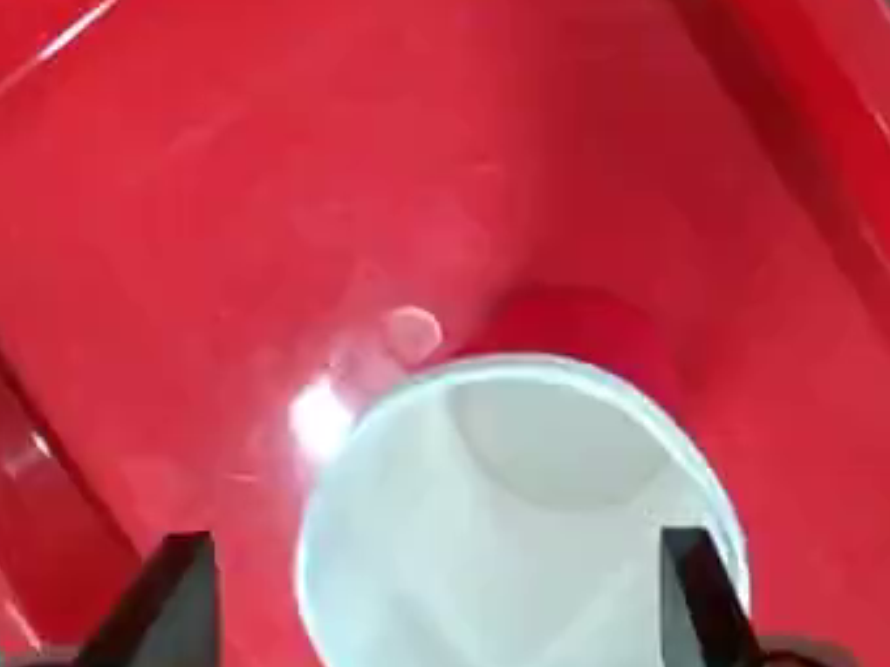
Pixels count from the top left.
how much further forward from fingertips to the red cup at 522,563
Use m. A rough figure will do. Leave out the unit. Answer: 0.06
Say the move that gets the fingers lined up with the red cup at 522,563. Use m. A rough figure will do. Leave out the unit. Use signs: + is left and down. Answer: (-0.01, 0.03)
